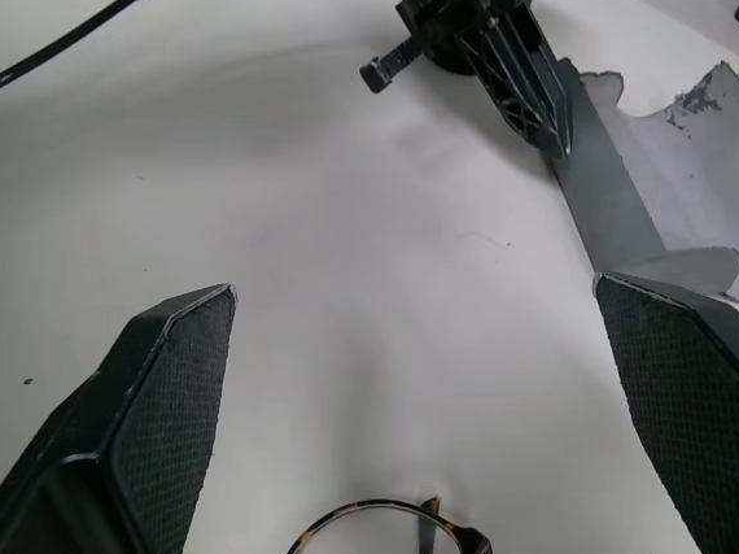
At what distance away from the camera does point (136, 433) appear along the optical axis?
0.199 feet

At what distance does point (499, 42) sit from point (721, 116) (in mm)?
150

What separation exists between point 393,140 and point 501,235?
0.079 m

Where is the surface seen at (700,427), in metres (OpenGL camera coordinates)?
(0.045, -0.021, -0.070)

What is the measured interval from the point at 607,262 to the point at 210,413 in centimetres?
19.3

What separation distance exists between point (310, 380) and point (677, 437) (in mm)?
124

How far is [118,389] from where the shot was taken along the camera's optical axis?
0.061 meters

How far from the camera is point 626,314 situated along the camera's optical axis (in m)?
0.091

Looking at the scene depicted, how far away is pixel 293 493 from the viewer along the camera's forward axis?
0.511ft

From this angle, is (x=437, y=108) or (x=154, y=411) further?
(x=437, y=108)

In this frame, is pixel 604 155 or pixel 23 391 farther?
pixel 604 155

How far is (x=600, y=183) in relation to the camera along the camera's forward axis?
235mm

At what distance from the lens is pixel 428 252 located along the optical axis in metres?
0.224

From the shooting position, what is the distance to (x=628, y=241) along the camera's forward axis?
0.714 ft

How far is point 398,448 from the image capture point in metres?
0.169

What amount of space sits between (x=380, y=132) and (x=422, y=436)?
0.165 m

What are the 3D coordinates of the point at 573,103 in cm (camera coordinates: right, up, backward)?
(10.2, 8.7, -25.5)

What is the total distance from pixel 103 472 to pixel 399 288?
6.29 inches

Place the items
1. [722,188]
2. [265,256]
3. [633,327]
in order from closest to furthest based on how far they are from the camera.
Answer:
[633,327] < [265,256] < [722,188]

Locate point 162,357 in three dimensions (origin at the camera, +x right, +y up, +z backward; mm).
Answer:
(-27, -11, -68)

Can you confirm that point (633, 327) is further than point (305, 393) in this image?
No

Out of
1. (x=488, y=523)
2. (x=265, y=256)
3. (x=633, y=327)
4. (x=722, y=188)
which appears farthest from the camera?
(x=722, y=188)

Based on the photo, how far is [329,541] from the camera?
0.149 m
